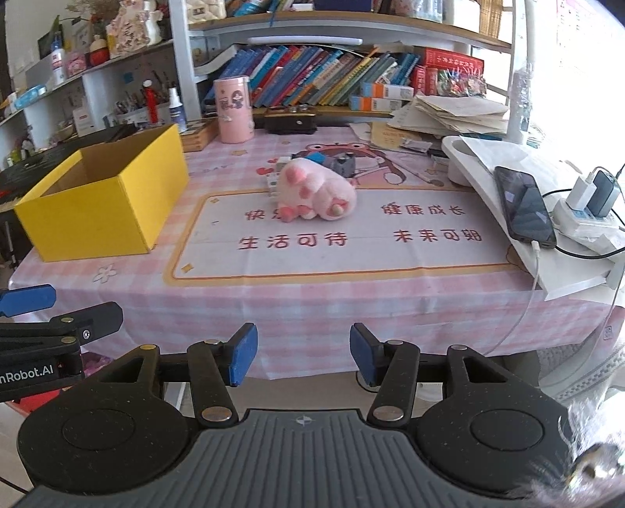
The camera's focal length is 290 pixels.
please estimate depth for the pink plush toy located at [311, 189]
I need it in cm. around 34.9 cm
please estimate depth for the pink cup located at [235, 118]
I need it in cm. around 60.4 cm
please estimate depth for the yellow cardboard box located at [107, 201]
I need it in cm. around 29.2 cm
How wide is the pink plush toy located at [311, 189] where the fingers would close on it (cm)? around 6.8 cm
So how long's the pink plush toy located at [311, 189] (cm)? around 9.9 cm
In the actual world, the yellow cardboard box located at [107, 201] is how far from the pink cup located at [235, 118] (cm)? around 41.0 cm
